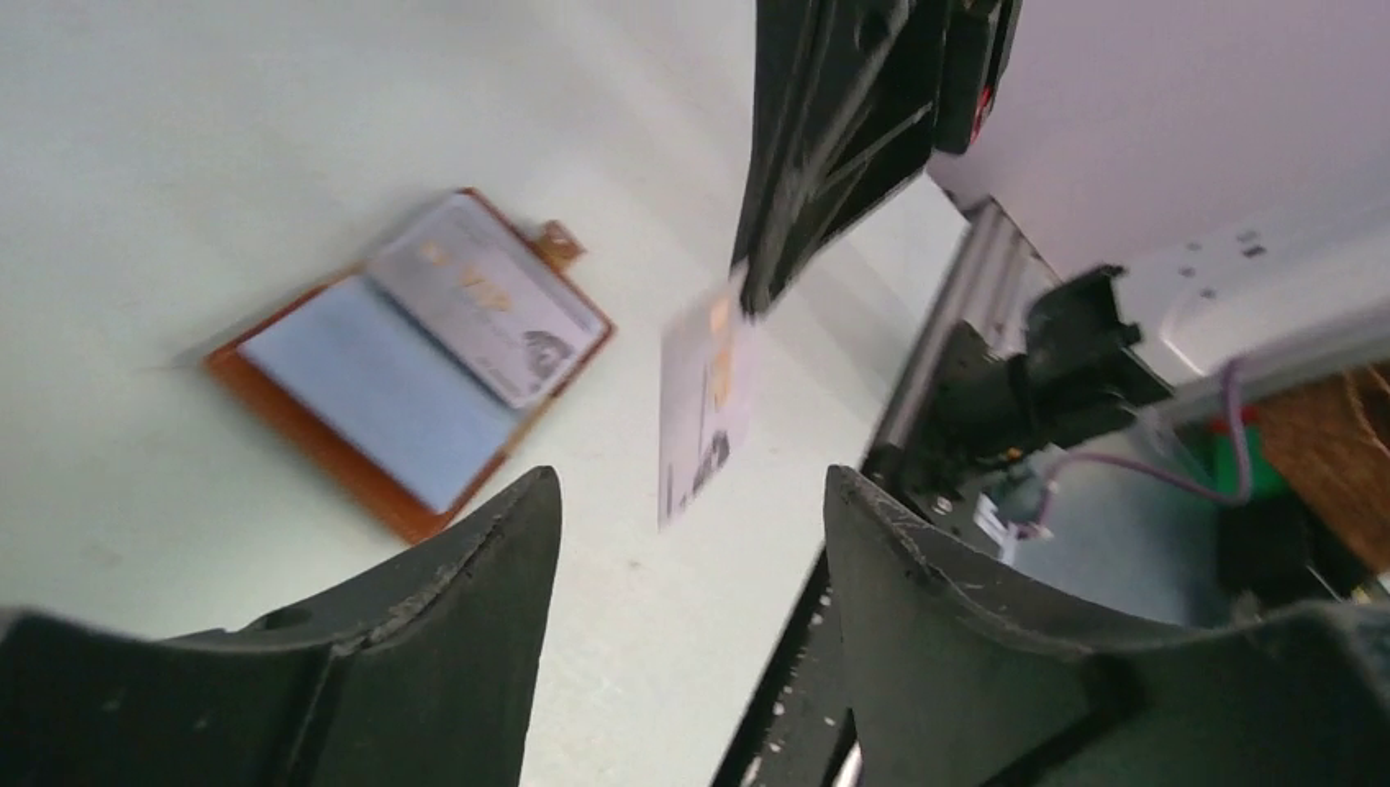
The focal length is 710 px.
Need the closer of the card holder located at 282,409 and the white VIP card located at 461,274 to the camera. card holder
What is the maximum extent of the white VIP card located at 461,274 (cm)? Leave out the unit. 9.5
